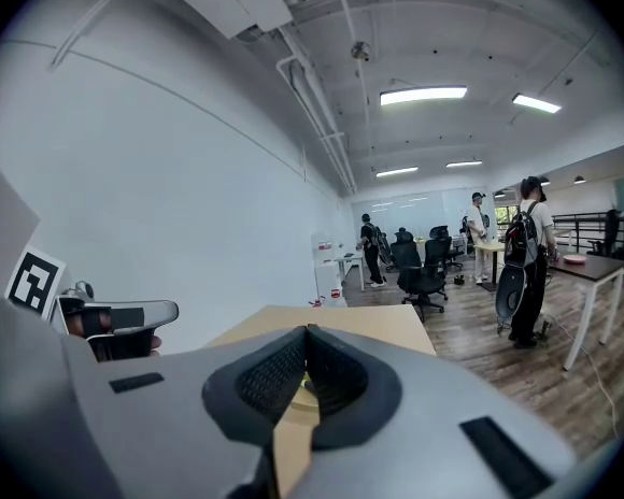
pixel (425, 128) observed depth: 2.8m
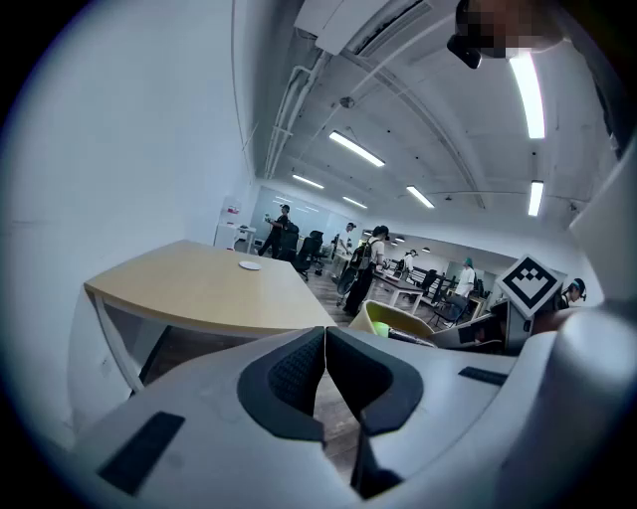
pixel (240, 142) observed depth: 1.7m
